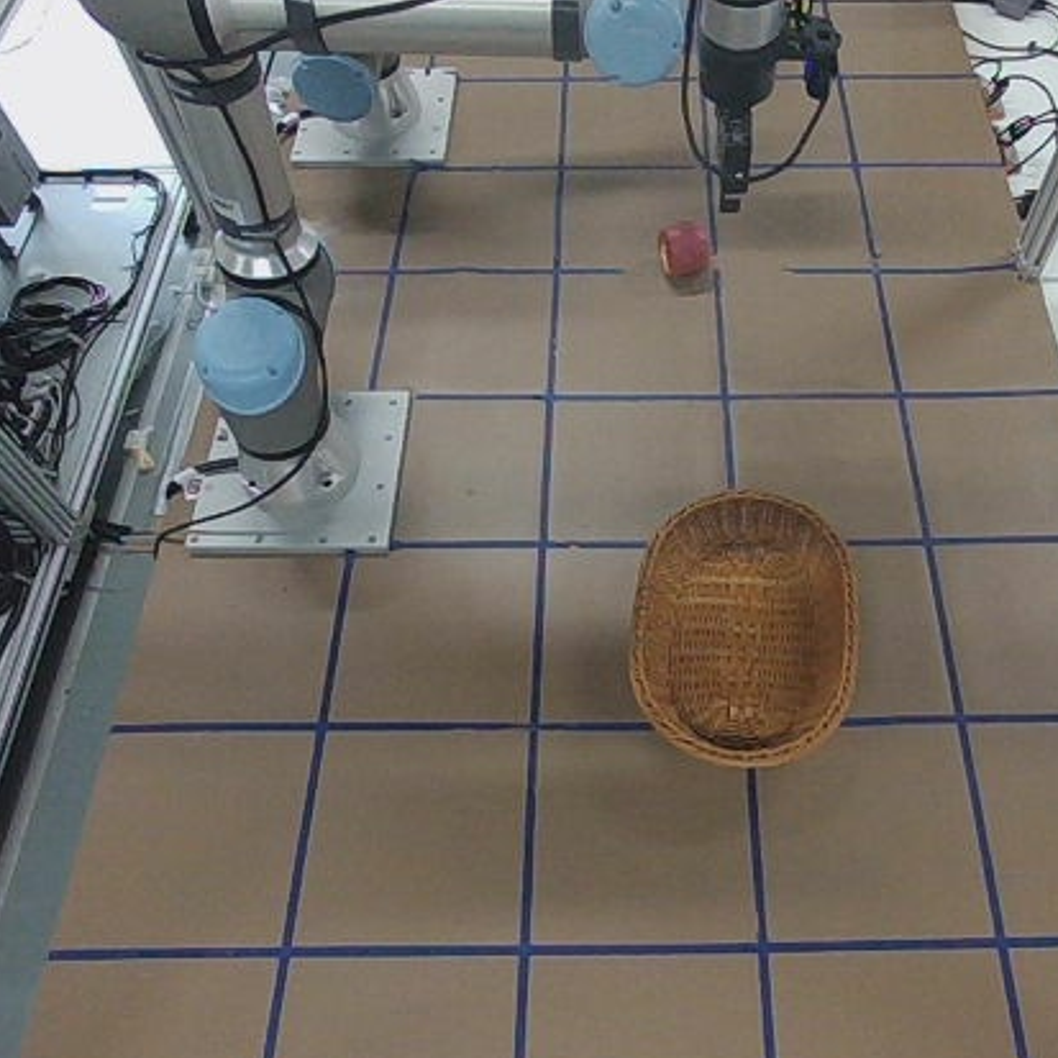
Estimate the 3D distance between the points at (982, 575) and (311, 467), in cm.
82.6
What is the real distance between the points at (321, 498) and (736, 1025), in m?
0.778
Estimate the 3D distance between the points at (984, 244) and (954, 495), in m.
0.480
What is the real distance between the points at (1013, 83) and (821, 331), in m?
0.811
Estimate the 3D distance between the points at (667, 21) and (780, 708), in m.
0.670
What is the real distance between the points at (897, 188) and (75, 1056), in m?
1.567
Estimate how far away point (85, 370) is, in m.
2.189
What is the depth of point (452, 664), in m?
1.102
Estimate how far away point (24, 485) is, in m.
1.842
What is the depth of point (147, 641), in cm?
111.7
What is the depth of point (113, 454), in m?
2.142
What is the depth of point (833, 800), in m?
1.019
